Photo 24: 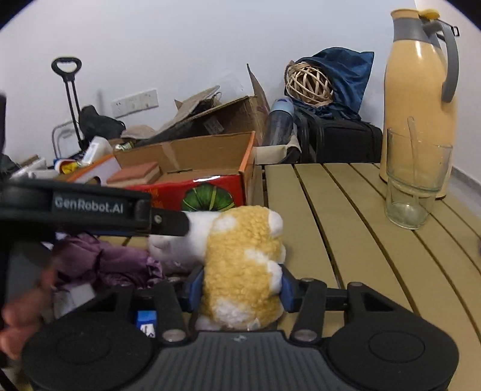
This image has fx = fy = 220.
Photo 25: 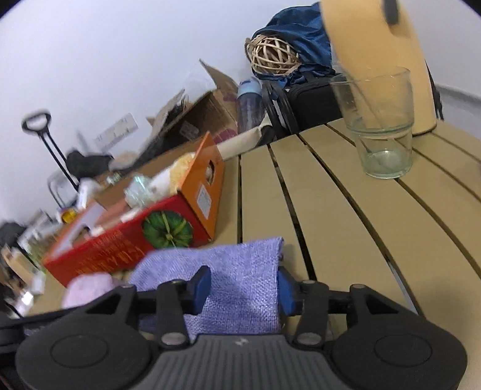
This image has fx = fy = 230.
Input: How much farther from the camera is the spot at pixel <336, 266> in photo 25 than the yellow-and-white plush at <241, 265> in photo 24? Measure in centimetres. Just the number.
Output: 3.6
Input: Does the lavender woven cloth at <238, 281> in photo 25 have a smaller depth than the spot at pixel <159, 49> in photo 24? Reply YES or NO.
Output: YES
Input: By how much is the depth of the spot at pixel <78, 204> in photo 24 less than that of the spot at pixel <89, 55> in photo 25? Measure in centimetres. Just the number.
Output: 69.2
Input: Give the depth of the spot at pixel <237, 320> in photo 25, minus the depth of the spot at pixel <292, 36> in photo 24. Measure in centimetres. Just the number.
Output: -58.1
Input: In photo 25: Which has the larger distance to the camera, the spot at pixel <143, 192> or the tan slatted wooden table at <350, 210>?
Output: spot at pixel <143, 192>
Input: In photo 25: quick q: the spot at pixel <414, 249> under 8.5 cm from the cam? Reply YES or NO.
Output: NO
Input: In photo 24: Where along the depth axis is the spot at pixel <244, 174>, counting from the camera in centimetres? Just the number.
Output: 21.5
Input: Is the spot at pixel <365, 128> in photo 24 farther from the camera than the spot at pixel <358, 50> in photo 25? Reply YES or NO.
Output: YES
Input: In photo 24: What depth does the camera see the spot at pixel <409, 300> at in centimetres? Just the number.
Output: 13.6
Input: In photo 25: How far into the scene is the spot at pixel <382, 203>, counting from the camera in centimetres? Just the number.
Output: 17.9
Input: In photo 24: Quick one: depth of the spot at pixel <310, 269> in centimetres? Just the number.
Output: 18.7
